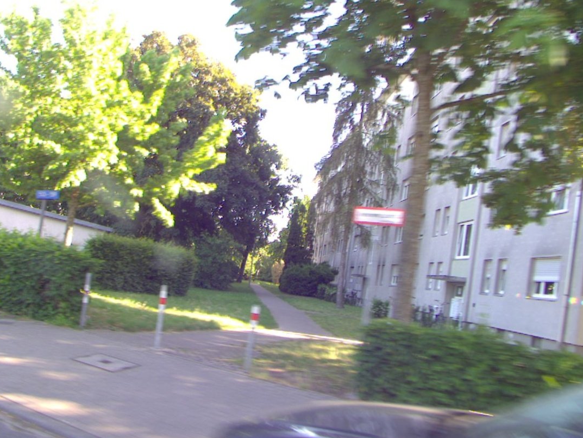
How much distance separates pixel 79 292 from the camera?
9316 millimetres

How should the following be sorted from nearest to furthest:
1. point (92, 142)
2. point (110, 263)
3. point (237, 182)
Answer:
point (92, 142), point (110, 263), point (237, 182)

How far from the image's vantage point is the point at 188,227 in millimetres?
40969

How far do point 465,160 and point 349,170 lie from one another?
20.9 meters

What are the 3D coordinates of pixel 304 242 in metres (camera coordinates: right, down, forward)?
(1.05, 2.11, 49.93)

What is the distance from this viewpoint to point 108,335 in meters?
8.73

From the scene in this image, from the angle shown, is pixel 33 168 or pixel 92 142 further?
pixel 33 168

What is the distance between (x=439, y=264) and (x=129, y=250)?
637 inches

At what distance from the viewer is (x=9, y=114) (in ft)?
40.7

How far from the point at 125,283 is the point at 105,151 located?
248 inches

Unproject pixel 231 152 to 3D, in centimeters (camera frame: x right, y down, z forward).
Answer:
(-453, -467, 3982)

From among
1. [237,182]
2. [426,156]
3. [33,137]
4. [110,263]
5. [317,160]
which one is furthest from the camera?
[237,182]

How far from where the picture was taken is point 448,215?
27.8m

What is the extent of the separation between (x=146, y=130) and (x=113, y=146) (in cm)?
99

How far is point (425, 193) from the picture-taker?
7.90m

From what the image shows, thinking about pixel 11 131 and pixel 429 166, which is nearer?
pixel 429 166

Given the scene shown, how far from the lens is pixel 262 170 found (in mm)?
37244

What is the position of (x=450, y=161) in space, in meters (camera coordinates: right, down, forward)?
(2.57, -0.89, 9.29)

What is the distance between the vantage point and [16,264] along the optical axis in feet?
30.5

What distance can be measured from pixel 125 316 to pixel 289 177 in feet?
176

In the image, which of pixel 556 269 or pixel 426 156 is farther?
pixel 556 269

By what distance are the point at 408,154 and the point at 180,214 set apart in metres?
36.9

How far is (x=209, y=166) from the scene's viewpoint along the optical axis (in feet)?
45.2
